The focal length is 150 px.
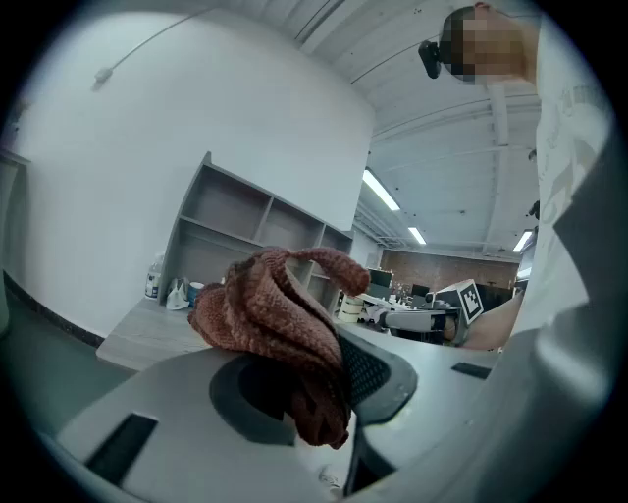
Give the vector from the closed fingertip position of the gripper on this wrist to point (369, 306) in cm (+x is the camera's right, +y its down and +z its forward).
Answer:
(132.9, 127.3, 323.0)

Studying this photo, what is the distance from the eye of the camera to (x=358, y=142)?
1142mm

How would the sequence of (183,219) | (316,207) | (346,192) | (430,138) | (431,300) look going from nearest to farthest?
(431,300)
(183,219)
(316,207)
(346,192)
(430,138)

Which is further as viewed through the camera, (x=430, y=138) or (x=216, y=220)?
(x=430, y=138)

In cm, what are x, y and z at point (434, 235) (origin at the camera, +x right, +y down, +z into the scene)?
(377.9, -50.4, 390.5)

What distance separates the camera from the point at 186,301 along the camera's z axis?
0.470 meters

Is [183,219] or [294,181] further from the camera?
[294,181]

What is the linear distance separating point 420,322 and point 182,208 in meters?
0.728

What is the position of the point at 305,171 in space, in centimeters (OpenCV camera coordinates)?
(-5.3, -50.3, 86.4)

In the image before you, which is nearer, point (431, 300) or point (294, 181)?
point (431, 300)

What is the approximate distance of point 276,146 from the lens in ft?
2.424

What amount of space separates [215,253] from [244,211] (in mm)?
244

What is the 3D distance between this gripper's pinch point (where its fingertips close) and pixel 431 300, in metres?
0.256

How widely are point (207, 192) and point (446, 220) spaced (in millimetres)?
4553

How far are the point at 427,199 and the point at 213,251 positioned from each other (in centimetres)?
366.6

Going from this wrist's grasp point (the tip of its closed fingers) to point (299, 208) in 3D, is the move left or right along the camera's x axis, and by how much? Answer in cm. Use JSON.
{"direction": "left", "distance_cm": 7.8}

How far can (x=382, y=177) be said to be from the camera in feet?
8.225

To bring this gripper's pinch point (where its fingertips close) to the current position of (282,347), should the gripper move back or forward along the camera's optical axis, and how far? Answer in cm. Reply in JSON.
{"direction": "back", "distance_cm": 4.8}

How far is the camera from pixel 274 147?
28.84 inches

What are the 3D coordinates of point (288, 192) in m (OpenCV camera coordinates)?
(-0.145, -0.342, 0.814)

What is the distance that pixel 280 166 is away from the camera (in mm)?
767

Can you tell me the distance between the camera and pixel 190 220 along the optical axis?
0.445m

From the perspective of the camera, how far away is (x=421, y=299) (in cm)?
214.3

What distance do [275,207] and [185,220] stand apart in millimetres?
426

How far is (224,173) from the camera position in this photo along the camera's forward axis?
1.604 feet

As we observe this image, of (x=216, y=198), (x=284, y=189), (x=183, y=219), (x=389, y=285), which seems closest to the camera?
(x=183, y=219)

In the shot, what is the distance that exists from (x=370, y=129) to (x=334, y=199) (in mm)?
1055
